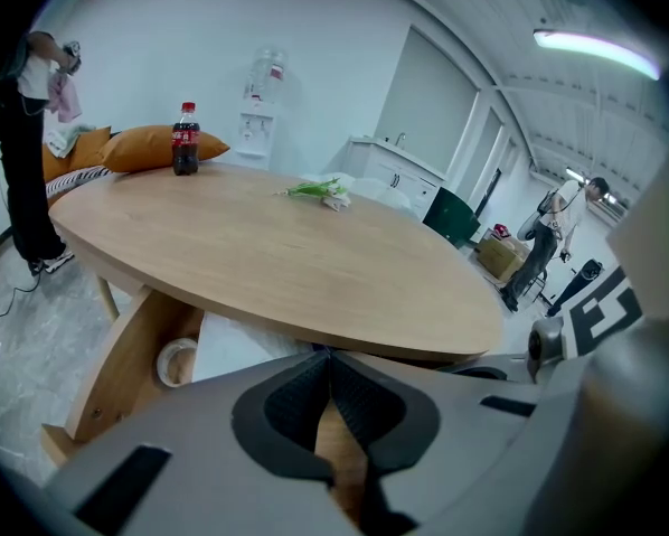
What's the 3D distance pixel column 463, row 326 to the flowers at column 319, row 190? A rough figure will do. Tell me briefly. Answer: They're about 28 centimeters apart.
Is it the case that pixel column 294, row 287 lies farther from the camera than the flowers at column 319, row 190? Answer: no
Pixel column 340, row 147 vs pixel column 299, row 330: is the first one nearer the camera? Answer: no
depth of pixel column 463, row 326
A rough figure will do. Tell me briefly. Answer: Maybe 14 centimeters.
